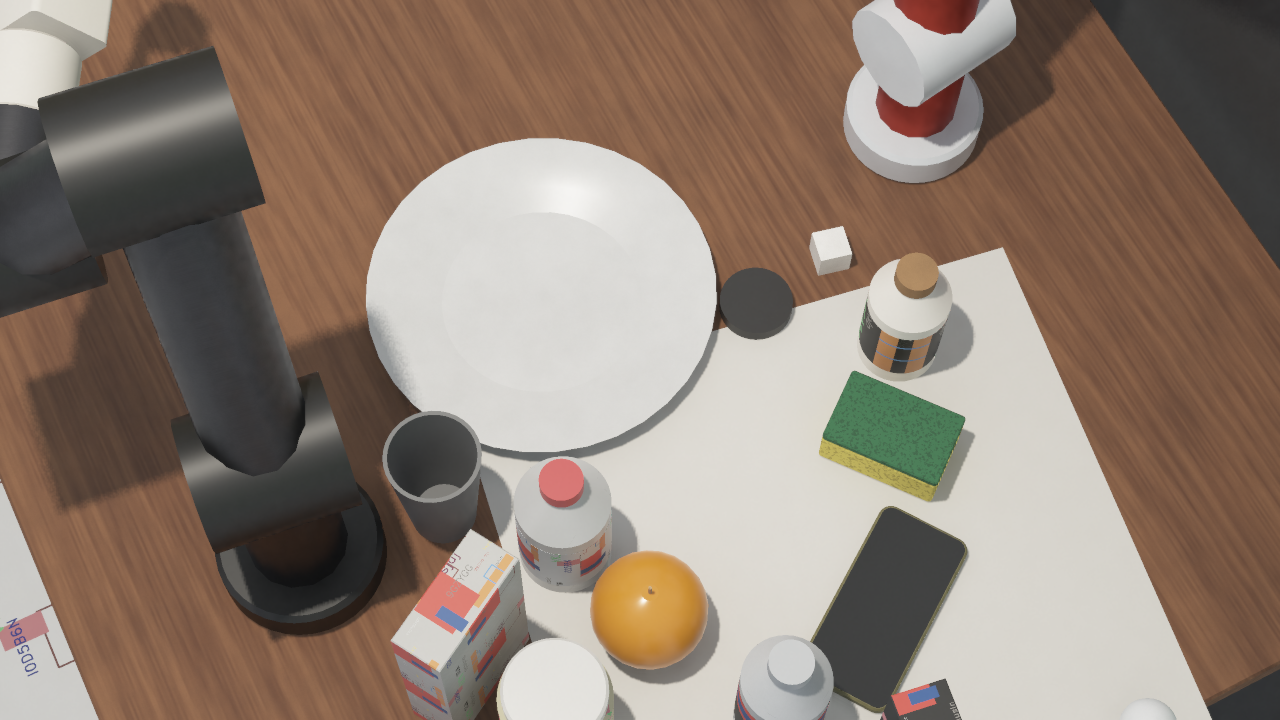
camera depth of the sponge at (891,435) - 1.5m
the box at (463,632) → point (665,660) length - 0.2m
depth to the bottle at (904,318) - 1.5m
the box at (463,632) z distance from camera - 1.3m
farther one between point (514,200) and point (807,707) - point (514,200)
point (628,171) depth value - 1.6m
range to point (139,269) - 1.2m
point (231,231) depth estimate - 1.2m
